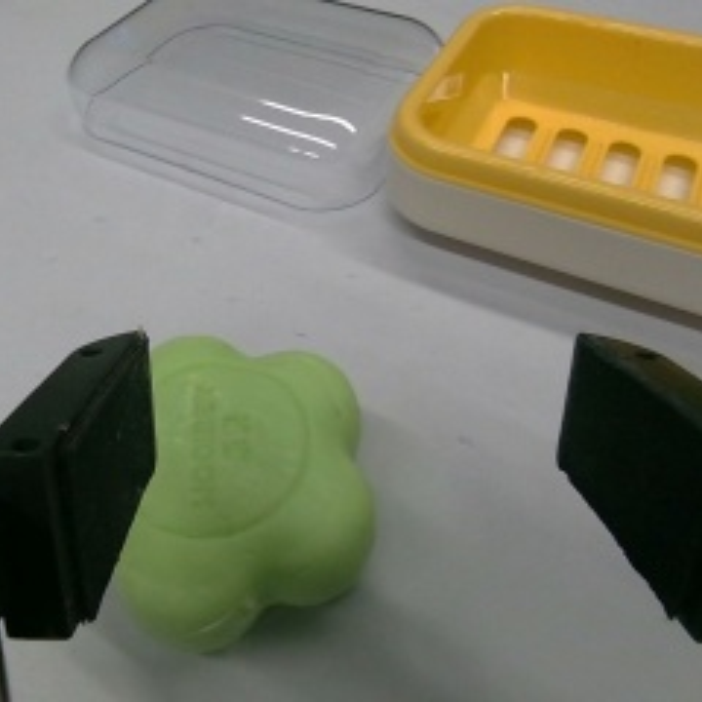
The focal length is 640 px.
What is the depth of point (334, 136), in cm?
23.8
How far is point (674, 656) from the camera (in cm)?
12.8
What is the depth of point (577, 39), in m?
0.21
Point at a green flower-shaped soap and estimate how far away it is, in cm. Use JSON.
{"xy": [253, 484], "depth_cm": 11.7}
